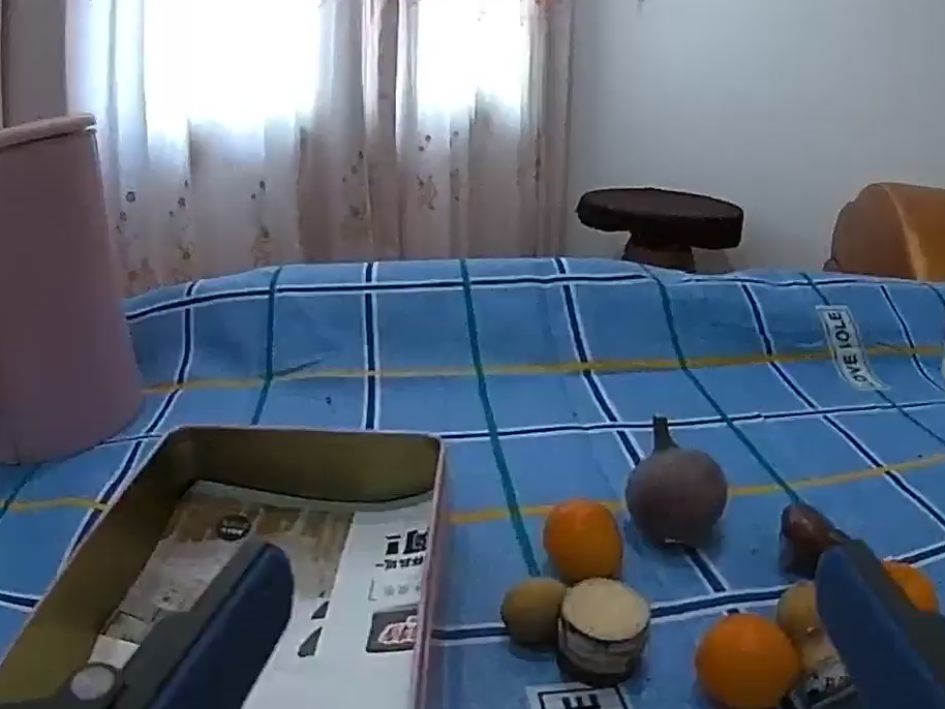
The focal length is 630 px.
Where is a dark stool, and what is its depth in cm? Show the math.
Pixel: (661, 223)
Opposite edges: (577, 215), (740, 240)
Size in the image = √((740 − 577)² + (240 − 215)²) = 165 px
True size ≈ 58.9 cm
Depth = focal length × true size ÷ size in the image = 630 × 58.9 ÷ 165 = 224.9 cm
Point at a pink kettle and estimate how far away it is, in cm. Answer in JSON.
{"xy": [18, 290], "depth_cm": 28.2}
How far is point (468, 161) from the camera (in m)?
2.071
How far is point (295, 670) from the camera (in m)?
0.211
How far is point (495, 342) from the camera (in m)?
0.470
